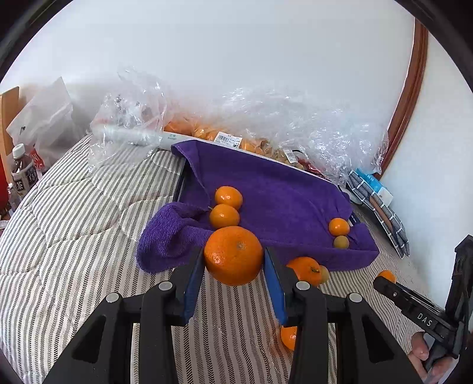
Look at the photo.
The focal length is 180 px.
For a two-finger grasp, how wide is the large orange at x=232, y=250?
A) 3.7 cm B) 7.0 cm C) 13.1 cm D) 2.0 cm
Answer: A)
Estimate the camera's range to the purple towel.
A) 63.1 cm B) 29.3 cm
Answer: B)
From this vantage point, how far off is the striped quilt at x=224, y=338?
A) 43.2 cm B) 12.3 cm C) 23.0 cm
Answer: B)
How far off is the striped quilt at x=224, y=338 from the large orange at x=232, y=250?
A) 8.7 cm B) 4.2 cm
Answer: A)
